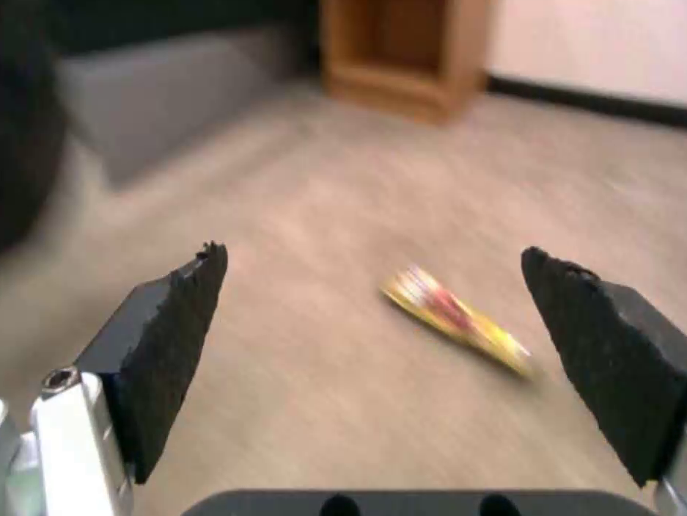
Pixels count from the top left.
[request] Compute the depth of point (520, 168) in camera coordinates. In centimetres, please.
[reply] Its depth is about 79.5 centimetres.
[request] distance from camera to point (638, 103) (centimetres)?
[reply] Around 95.8 centimetres.
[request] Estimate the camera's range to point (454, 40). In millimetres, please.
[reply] The camera is 882 millimetres from point (454, 40).
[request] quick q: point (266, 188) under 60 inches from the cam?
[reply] Yes.
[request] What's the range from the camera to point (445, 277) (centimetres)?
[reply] About 53.9 centimetres.
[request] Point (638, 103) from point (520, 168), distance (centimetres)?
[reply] approx 46.6 centimetres
